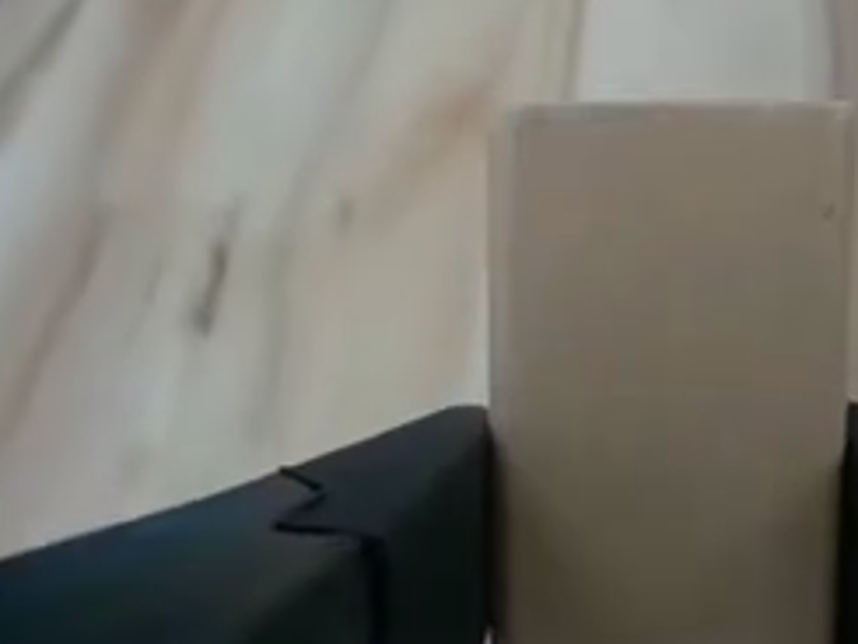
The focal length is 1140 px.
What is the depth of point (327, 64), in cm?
37.8
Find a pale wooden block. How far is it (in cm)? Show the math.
Pixel: (663, 204)
Edges: (502, 456), (838, 456)
Span in pixels = 838 − 502 = 336 px
Real span ≈ 2.8 cm
Depth = focal length × real span / span in pixels = 1140 × 2.8 / 336 = 9.5 cm
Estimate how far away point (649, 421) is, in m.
0.095
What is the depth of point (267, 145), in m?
0.360
